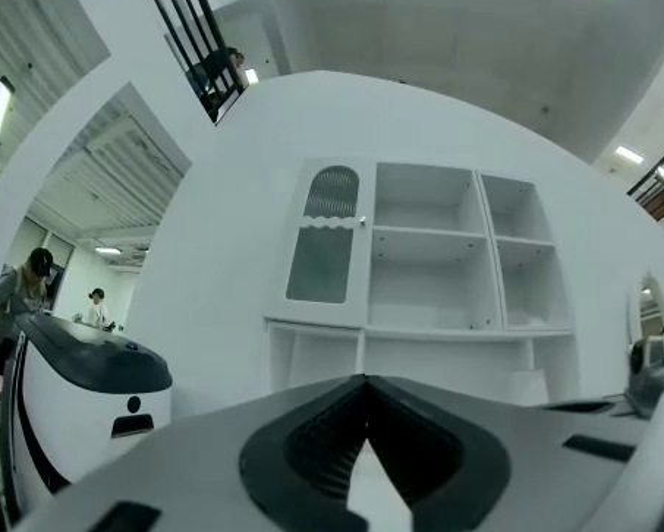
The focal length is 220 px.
distance from camera to the white cabinet door near (327, 239)?
A) 16.8cm
B) 69.8cm
C) 8.3cm
D) 34.3cm
=> B
The spot at pixel (203, 358) — depth?
A) 919.7cm
B) 192.3cm
C) 87.9cm
D) 420.5cm
=> C
Given the spot at pixel (334, 301) and the spot at pixel (283, 91), return the one closer to the camera.
A) the spot at pixel (283, 91)
B) the spot at pixel (334, 301)
=> B
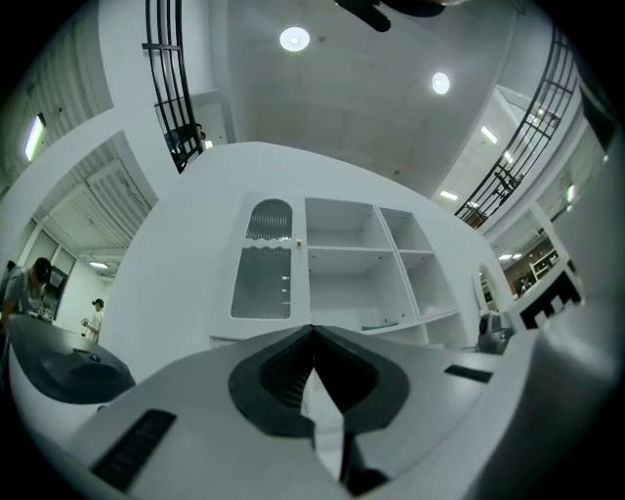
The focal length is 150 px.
distance from camera to the small knob near (298, 242)?
A) 53.4cm
B) 89.9cm
C) 31.7cm
D) 18.8cm
=> A
The door near (265, 272) — depth?
A) 100.7cm
B) 69.3cm
C) 47.7cm
=> C
Given the spot at pixel (204, 241) and the spot at pixel (187, 275), return the one closer to the camera.
A) the spot at pixel (187, 275)
B) the spot at pixel (204, 241)
=> A
